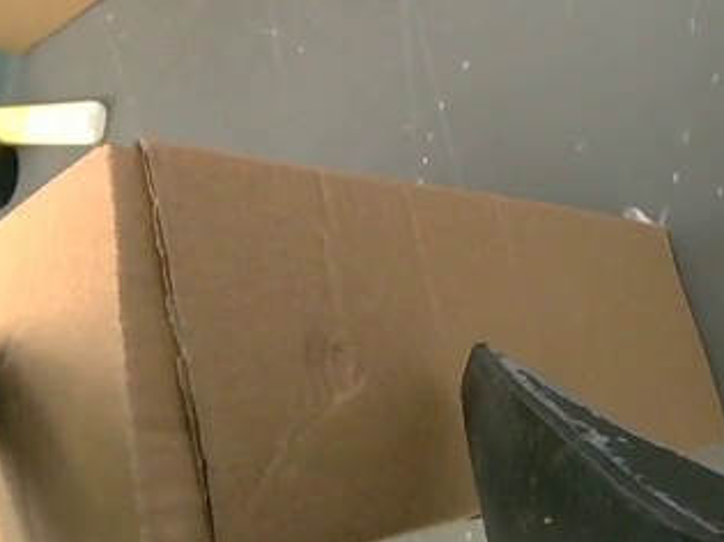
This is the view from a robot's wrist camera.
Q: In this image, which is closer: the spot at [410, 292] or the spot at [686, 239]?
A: The spot at [410, 292].
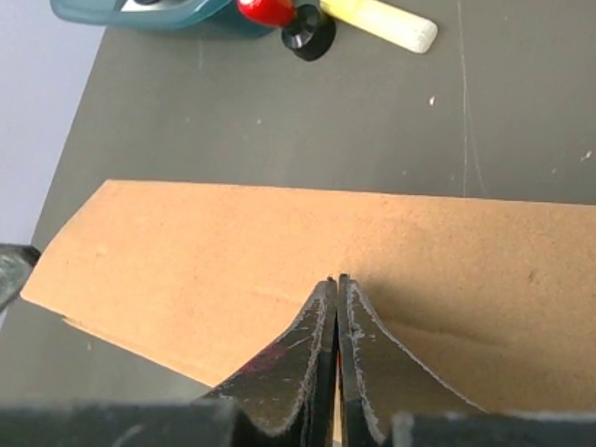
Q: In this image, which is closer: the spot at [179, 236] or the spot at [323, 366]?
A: The spot at [323, 366].
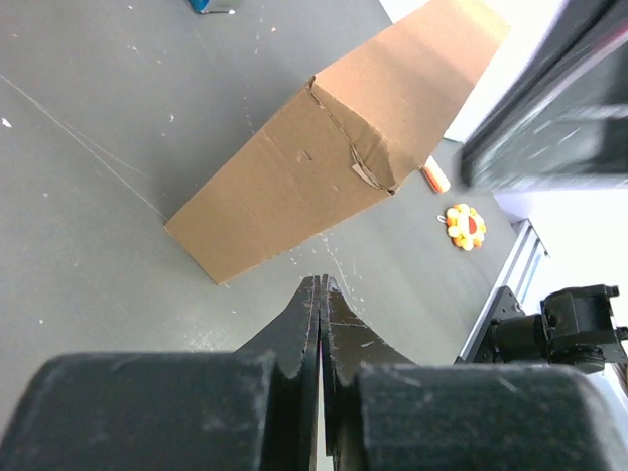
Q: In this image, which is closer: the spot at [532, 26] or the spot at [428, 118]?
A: The spot at [428, 118].
